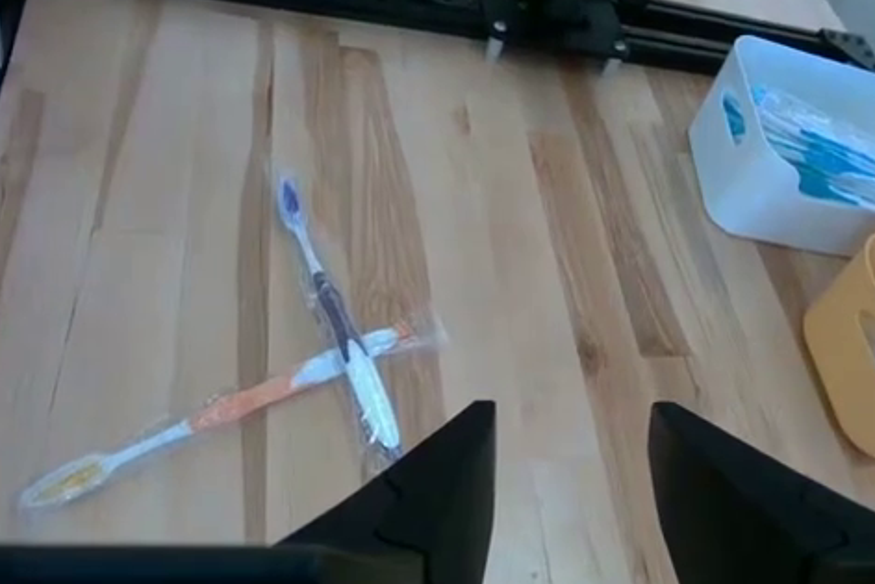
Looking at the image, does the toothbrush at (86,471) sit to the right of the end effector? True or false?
False
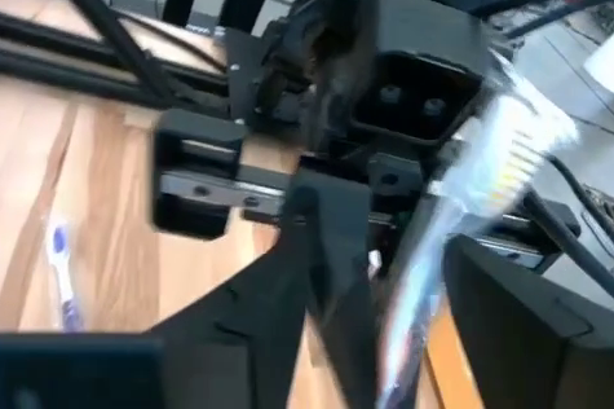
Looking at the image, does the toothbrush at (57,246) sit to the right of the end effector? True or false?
False
